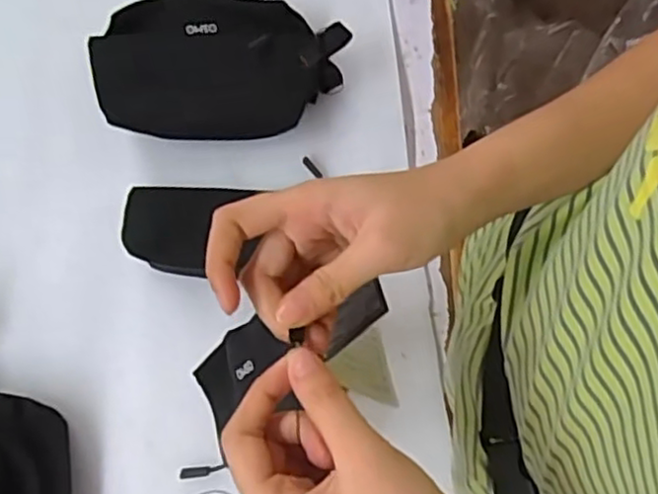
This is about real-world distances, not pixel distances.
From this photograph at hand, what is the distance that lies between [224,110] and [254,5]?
95 millimetres

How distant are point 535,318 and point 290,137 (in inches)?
12.32

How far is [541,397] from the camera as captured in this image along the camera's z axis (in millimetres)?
329

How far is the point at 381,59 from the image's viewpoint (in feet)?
1.989

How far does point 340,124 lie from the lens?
596mm

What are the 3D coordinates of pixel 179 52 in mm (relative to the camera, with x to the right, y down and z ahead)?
(-130, -170, 588)

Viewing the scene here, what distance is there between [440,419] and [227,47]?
1.194 feet

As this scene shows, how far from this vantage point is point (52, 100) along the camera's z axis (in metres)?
0.626

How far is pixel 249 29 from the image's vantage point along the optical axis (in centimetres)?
58.5

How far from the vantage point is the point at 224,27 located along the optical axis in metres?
0.589

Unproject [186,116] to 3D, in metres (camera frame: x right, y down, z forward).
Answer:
(-0.123, -0.114, 0.585)

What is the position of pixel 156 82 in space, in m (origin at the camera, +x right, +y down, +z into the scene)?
(-0.148, -0.142, 0.580)

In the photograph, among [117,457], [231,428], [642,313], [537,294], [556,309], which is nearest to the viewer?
[642,313]

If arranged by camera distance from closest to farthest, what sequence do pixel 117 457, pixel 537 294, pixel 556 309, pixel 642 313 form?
pixel 642 313, pixel 556 309, pixel 537 294, pixel 117 457

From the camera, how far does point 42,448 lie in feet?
1.712

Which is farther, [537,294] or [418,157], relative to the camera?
[418,157]

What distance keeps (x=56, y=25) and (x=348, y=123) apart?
29.7cm

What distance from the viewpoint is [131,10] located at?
0.586m

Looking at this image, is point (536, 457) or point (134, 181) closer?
point (536, 457)

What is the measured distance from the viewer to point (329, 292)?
12.14 inches

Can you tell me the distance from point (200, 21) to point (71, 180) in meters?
0.181

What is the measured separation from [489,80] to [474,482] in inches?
34.28

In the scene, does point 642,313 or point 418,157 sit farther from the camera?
point 418,157
